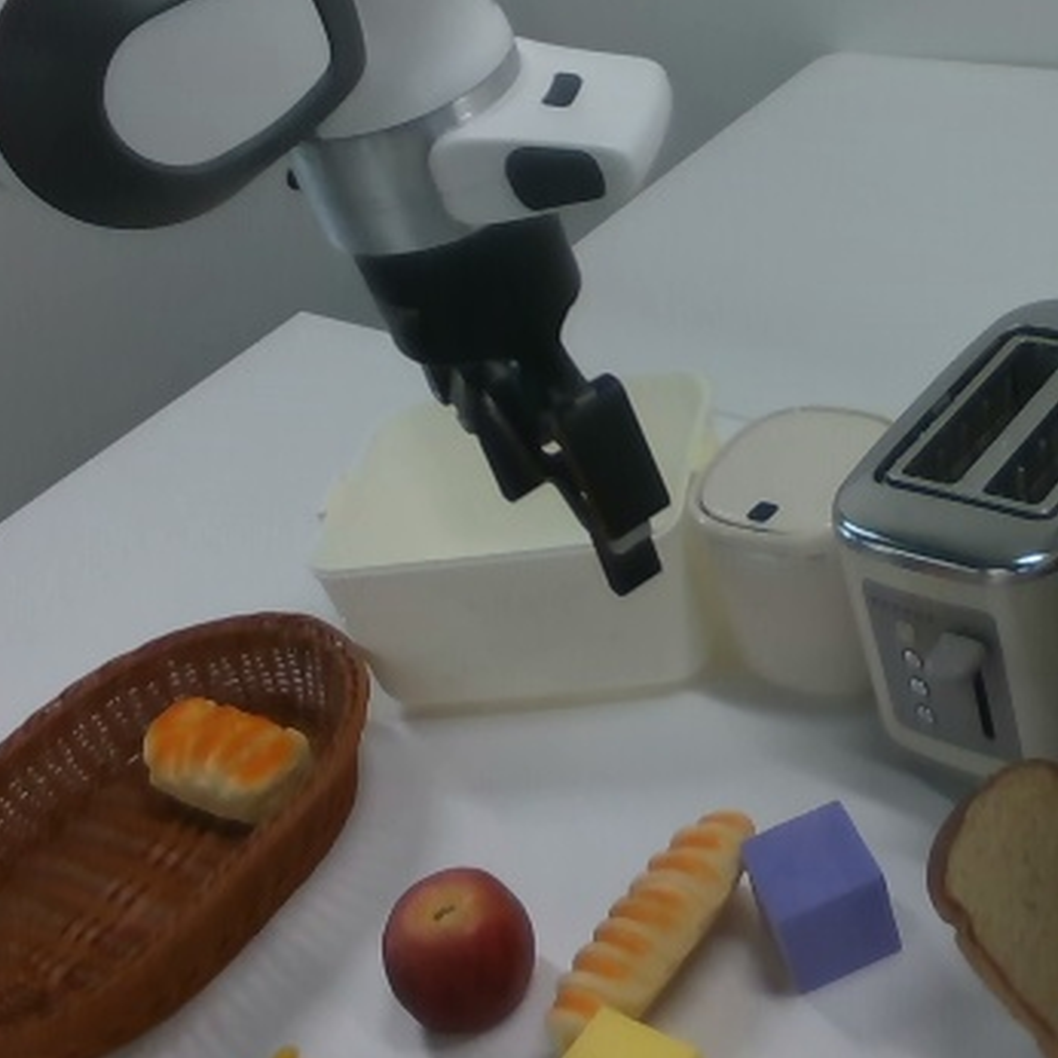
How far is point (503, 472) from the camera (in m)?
0.783
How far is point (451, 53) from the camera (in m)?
0.602
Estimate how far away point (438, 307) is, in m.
0.651
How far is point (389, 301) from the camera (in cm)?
66.0
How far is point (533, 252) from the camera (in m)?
0.656
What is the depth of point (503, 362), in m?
0.666
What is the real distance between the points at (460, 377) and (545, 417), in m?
0.050
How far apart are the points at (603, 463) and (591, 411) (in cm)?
2.1
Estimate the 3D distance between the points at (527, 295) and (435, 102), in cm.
8.3
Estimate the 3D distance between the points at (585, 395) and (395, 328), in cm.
7.5
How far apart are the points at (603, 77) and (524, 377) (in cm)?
11.3
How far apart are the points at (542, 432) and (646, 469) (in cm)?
4.6
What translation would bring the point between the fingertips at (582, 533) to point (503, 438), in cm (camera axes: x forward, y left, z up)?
1.3, 3.5, 3.9
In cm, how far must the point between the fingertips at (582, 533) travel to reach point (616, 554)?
5.7
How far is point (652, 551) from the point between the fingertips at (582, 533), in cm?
6.0
